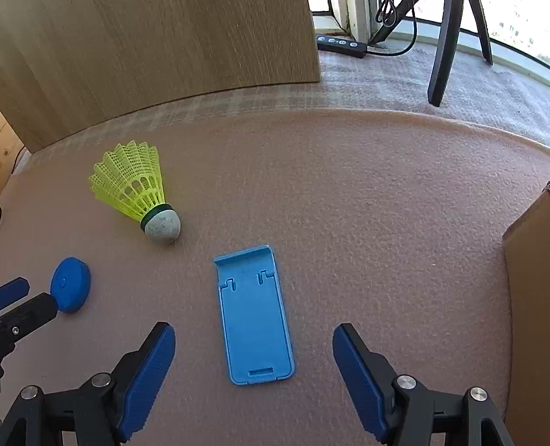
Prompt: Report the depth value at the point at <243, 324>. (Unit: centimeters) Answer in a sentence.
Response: In camera coordinates, the point at <243, 324> has a depth of 14.4 cm.

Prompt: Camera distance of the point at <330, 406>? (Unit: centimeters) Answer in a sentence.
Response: From the viewpoint of this photo, the point at <330, 406> is 11.6 cm away.

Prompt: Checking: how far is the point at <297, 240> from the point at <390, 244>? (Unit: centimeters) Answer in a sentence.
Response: The point at <390, 244> lies at a distance from the point at <297, 240> of about 5.8 cm.

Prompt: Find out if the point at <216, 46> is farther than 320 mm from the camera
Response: Nope

